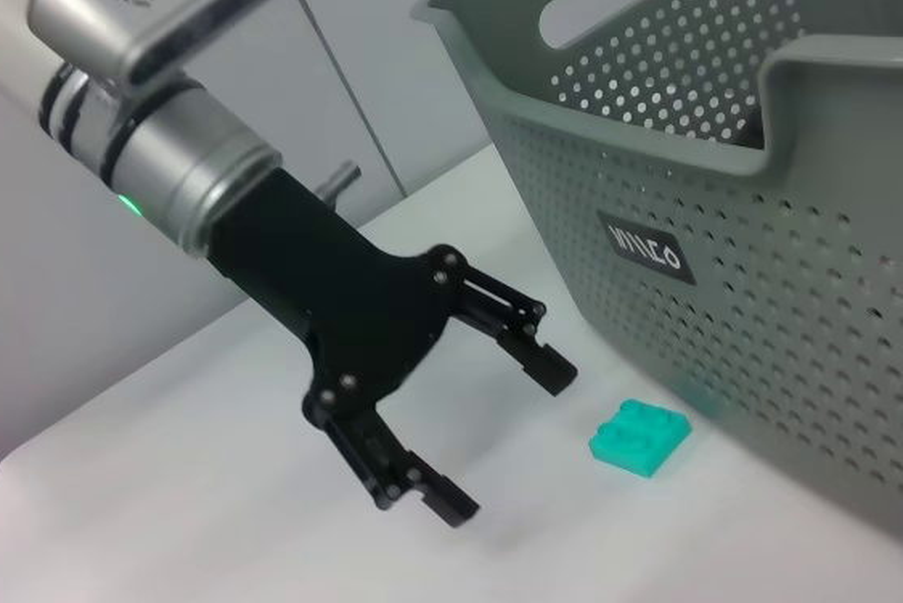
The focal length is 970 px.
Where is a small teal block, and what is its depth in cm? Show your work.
Location: (641, 439)
Endpoints: (614, 465), (664, 408)
Apparent span = √((664 − 614)² + (465 − 408)²) = 76 px
True span ≈ 3.3 cm
Distance from the camera = focal length × true span / apparent span = 970 × 3.3 / 76 = 42.1 cm
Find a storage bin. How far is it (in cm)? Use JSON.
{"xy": [775, 233], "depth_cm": 27.4}
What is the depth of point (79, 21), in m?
0.315
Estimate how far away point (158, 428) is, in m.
0.648
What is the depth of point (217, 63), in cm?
72.8
